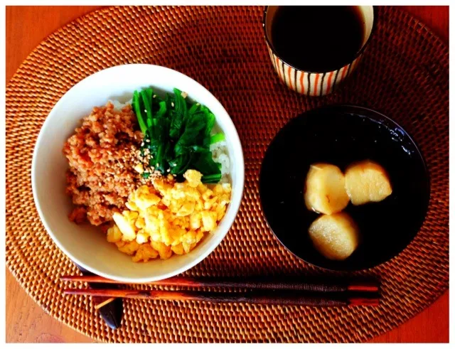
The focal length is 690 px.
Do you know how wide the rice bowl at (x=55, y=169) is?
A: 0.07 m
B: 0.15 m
B
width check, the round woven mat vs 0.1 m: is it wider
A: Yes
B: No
A
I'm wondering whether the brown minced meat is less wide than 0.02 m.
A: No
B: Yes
A
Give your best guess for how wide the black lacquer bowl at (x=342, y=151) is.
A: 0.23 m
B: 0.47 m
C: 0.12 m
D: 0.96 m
C
